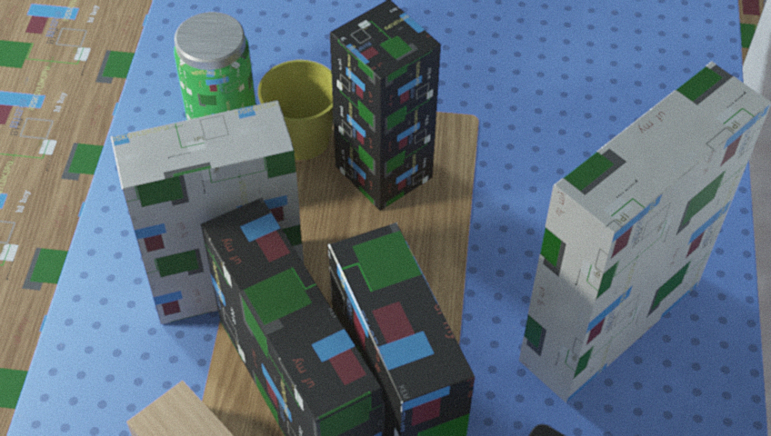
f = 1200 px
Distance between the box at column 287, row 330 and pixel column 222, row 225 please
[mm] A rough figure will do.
I'd say 121 millimeters.
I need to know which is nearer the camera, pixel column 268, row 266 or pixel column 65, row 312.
Pixel column 268, row 266, I think.
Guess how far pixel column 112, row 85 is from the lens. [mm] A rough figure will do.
Depth: 2405 millimeters.
